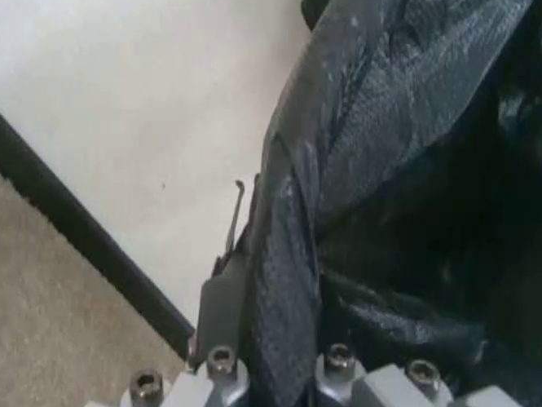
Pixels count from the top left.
Input: The point at (x=183, y=19) is how far from the camera? No need to be exact.
Output: ~0.39 meters.
Input: how much deeper in the frame is the point at (x=46, y=189) than the point at (x=136, y=14)
No need to be exact.
Output: ~0.10 meters.
Input: How much distance lies between the point at (x=120, y=125) and the point at (x=120, y=68), point to point? No need to be exact.
Output: ~0.05 meters.
Input: What's the distance from my viewpoint to the point at (x=120, y=125)? No need to be exact.
Output: ~0.45 meters.
